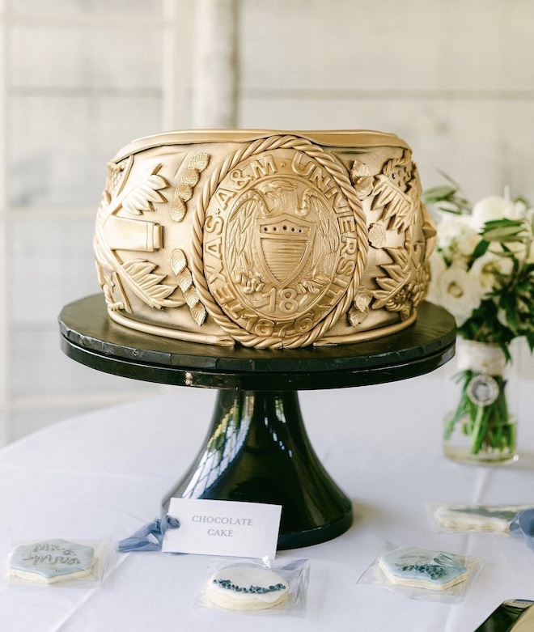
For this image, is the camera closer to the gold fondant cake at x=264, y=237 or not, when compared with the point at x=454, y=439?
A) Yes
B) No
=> A
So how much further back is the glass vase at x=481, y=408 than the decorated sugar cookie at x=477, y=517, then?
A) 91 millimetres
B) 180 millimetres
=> B
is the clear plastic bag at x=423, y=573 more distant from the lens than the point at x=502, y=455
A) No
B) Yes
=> A
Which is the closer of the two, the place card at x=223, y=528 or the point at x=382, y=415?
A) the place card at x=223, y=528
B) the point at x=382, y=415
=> A
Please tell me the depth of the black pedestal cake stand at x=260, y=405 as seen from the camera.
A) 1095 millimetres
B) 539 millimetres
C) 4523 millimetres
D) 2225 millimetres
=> A
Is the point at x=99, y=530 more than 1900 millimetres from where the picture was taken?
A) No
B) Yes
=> A
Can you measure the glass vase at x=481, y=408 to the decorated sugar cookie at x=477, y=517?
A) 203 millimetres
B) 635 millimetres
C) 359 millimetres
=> A
